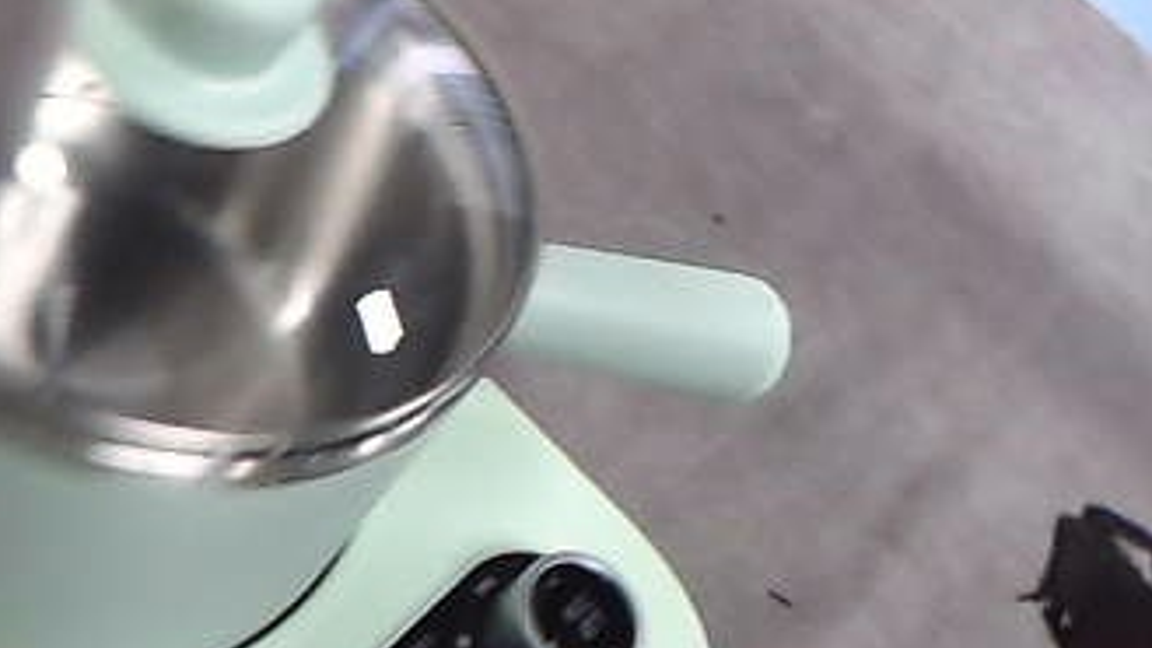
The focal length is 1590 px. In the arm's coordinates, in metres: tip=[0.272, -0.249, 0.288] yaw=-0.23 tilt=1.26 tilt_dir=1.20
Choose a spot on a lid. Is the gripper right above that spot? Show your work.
Lid: pixel (89, 120)
Where the gripper would land: below the picture
Error right in the picture: about -0.043 m
Error up in the picture: about 0.152 m
Picture right, in the arm's axes = (cos(yaw), sin(yaw)) = (cos(-0.23), sin(-0.23)) = (0.974, -0.228)
Picture up, in the arm's axes = (-sin(yaw), cos(yaw)) = (0.228, 0.974)
Move = error right * picture right + error up * picture up = -0.043 * (0.974, -0.228) + 0.152 * (0.228, 0.974) = (-0.007, 0.158) m
Target = tip + move = (0.272, -0.249) + (-0.007, 0.158) = (0.265, -0.091) m
Length of the move = sqrt((-0.007)^2 + 0.158^2) = 0.158 m
Lined up (within 0.02 m)? 0.158 >= 0.02, so no
